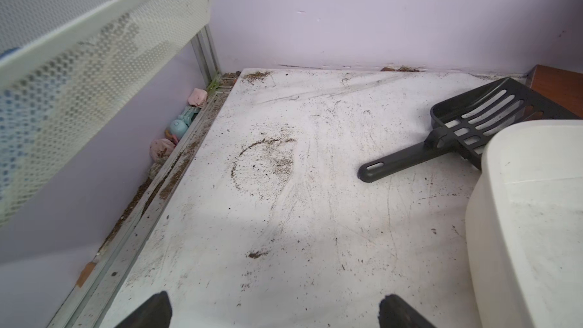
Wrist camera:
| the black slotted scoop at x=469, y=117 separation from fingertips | 35.7 centimetres |
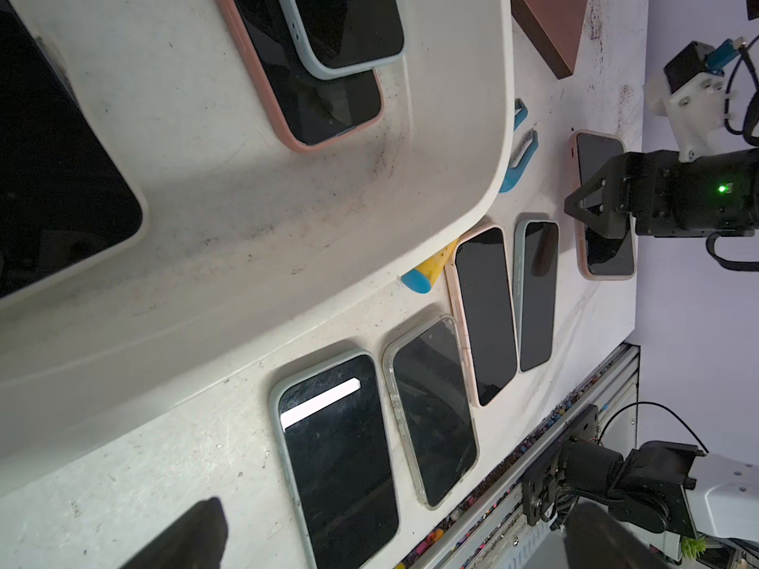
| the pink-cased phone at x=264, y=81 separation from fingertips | 19.7 centimetres |
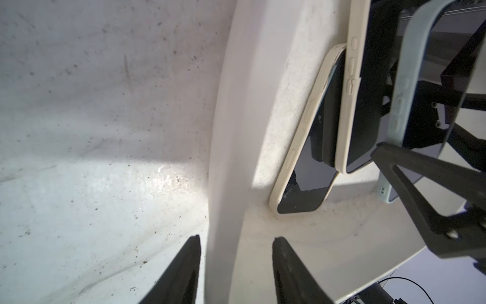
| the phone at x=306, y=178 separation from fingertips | 11.3 centimetres |
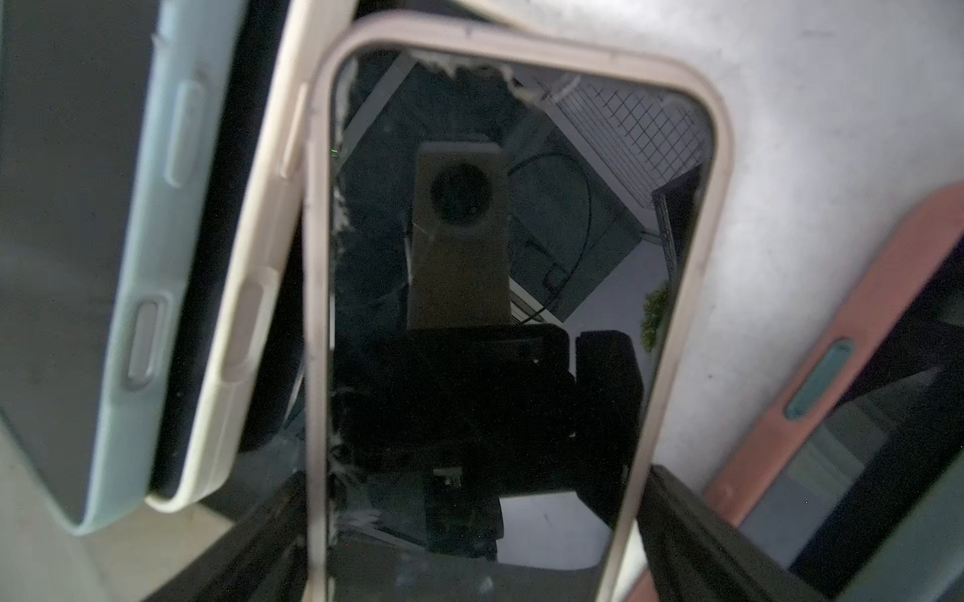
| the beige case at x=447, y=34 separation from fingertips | 10.4 centimetres |
